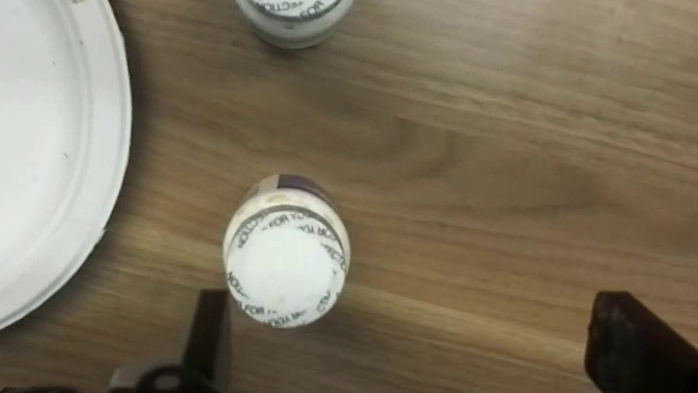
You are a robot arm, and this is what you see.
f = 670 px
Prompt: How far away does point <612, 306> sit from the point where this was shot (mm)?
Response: Roughly 155 mm.

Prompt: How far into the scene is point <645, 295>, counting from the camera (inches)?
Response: Its depth is about 12.7 in.

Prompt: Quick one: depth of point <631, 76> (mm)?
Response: The camera is 307 mm from point <631, 76>.

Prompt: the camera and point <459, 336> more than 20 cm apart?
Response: Yes

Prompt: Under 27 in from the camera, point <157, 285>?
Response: Yes

